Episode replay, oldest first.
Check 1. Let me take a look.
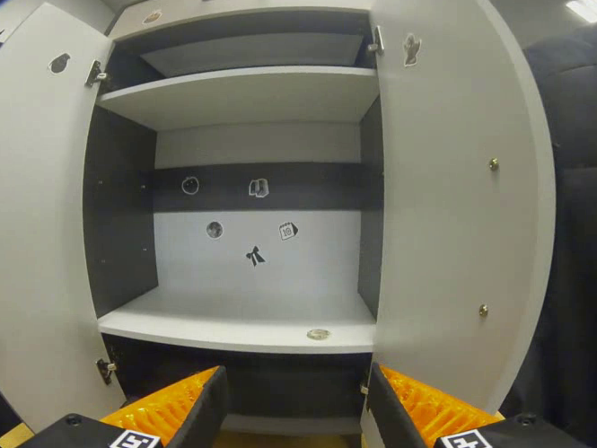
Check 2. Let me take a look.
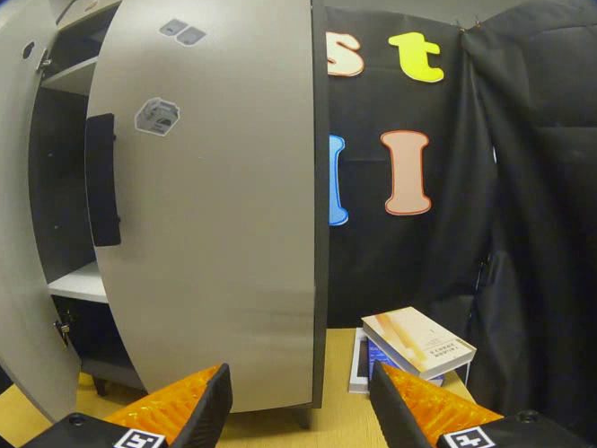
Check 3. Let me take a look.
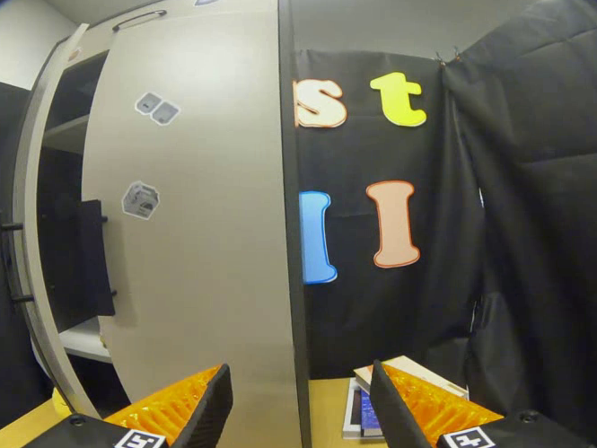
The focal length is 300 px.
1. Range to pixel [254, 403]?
12.1 inches
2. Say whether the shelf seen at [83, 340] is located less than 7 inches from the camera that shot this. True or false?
False
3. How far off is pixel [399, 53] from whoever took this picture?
37.2 inches
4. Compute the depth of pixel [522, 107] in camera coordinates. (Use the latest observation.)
24.3 inches
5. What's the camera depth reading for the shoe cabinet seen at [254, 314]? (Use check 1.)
18.7 inches
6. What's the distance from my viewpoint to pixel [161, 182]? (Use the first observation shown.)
24.8 inches
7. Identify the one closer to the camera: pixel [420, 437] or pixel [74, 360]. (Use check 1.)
Pixel [420, 437]
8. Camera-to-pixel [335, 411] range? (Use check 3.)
22.3 inches
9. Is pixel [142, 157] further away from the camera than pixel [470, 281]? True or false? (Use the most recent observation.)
False
